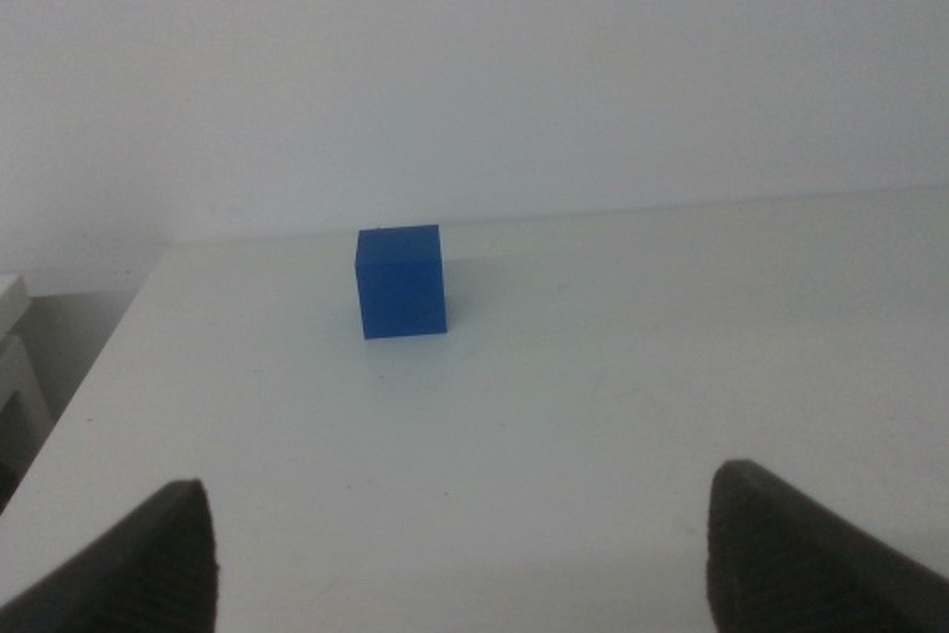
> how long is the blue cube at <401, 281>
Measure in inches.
~2.8 inches
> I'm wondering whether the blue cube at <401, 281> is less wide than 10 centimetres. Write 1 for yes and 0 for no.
1
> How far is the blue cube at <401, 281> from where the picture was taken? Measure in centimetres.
~47.2 centimetres
